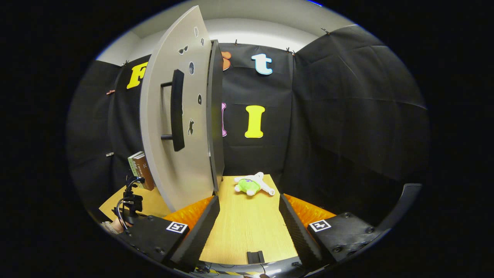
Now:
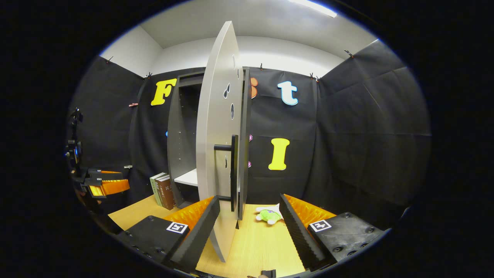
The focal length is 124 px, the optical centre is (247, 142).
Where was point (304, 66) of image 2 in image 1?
[280, 42]
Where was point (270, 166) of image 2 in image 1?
[246, 134]
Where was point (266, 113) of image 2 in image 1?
[239, 82]
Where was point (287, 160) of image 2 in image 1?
[264, 127]
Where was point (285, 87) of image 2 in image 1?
[259, 58]
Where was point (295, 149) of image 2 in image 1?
[271, 115]
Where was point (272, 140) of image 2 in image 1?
[247, 108]
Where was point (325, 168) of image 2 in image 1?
[304, 135]
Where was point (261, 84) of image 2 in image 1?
[234, 57]
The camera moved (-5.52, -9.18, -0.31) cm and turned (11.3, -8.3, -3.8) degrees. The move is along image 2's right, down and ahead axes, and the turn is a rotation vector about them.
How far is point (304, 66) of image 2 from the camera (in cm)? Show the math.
Match in image 1: (280, 42)
Lens distortion: too large to triangulate
Depth by eye ~ 100.5 cm
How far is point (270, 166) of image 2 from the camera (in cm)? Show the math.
Match in image 1: (246, 134)
Lens distortion: small
With the camera's turn undone = (246, 134) rotated by (-11.3, 8.3, 3.8) degrees = (264, 159)
Parallax in y = 159 - 166 = -7 px, too small to triangulate
Depth by eye ~ 102.9 cm
